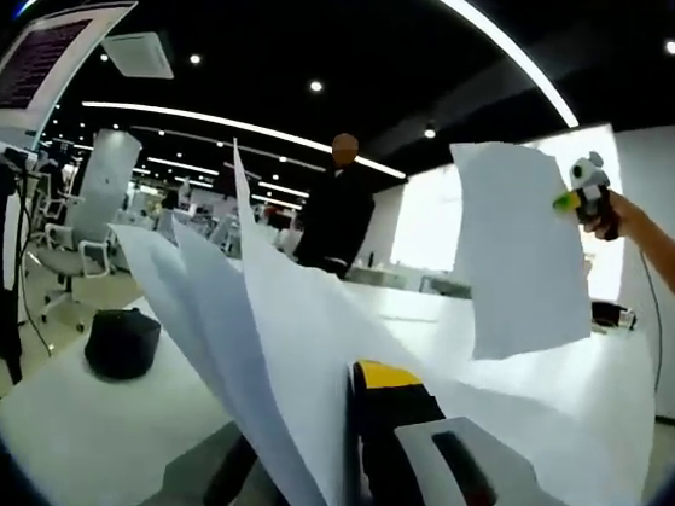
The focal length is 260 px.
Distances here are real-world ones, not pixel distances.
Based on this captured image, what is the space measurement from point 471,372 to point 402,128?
3842 mm

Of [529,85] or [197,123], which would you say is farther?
[197,123]

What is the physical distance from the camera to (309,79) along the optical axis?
270.2 centimetres

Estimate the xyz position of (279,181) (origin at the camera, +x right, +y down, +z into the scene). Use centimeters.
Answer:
(-133.5, -162.4, 557.7)

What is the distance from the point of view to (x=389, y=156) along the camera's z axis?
14.818 feet

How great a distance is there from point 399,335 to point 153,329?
381 millimetres

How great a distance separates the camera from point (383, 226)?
564.1 cm

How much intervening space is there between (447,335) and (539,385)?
0.260 m

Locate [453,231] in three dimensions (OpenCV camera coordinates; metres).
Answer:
(1.745, -0.316, 3.545)

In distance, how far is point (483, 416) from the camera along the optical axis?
0.171 metres

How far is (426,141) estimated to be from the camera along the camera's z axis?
3.586m

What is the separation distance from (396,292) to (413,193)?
160.48 inches

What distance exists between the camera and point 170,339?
7.95 inches

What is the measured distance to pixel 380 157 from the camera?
468.1cm

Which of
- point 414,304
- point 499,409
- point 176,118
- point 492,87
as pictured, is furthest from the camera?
point 176,118

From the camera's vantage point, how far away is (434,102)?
8.516ft

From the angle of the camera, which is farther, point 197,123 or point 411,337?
point 197,123
